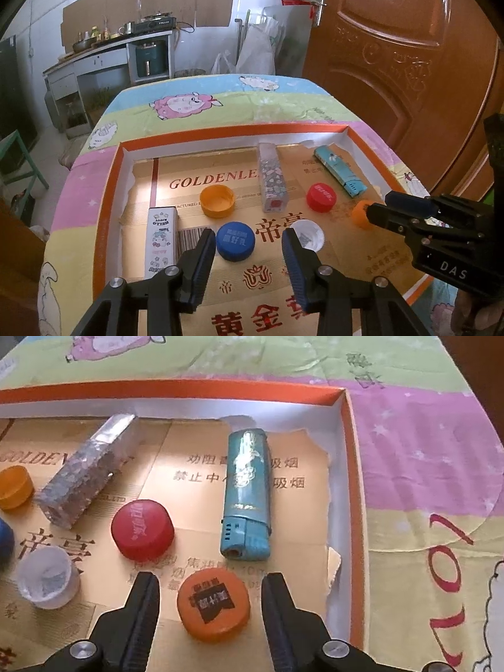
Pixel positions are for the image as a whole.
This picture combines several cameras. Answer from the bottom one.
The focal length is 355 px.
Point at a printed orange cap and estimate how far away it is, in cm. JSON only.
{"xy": [214, 602], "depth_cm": 13.4}
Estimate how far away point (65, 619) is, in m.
0.148
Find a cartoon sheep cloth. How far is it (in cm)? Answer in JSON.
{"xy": [420, 420], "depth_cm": 21.9}
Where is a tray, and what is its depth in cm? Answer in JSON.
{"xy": [354, 499], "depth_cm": 14.8}
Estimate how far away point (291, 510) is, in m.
0.175
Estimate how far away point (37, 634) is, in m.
0.143
